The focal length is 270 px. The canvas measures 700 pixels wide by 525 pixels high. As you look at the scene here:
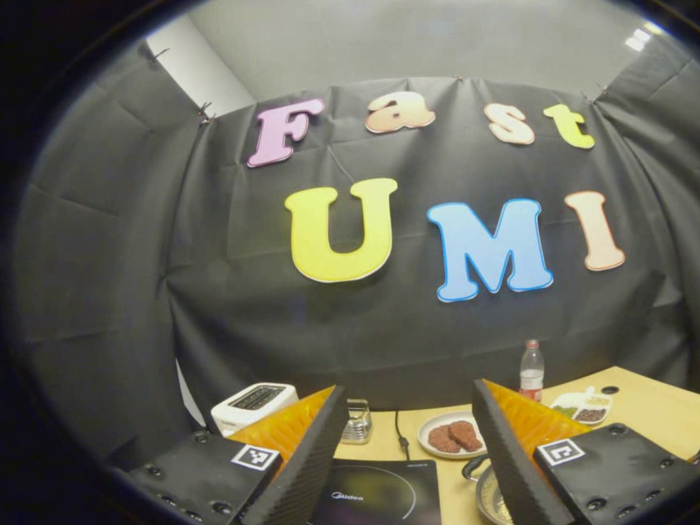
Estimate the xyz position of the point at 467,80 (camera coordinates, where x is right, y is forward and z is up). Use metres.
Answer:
(0.502, 0.907, 1.027)

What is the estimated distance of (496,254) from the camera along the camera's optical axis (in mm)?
686

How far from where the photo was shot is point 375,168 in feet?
2.696

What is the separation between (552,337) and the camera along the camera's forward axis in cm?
59.9

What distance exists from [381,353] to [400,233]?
0.400 meters

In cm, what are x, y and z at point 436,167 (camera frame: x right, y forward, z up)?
(27.0, 78.3, 35.6)

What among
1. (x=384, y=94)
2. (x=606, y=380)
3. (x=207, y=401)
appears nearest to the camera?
(x=606, y=380)

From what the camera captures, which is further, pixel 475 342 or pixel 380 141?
pixel 380 141

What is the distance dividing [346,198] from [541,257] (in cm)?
64.3

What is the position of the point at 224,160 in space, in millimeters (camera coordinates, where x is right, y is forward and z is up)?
(-548, 950, 477)

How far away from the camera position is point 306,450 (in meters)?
0.075

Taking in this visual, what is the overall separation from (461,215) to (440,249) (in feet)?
0.454

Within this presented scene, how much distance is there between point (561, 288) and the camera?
61.7cm

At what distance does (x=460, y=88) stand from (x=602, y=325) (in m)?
1.262

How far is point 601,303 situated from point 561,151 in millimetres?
688

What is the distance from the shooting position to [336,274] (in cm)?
75.6

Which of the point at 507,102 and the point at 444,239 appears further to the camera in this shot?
the point at 507,102

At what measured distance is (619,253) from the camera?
0.567m

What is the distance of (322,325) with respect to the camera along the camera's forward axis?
2.471 ft

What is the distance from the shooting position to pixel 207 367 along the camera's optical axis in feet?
2.525

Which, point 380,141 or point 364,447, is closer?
point 364,447

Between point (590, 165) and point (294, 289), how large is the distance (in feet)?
4.086

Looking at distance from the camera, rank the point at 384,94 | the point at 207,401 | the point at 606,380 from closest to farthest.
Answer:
the point at 606,380
the point at 207,401
the point at 384,94
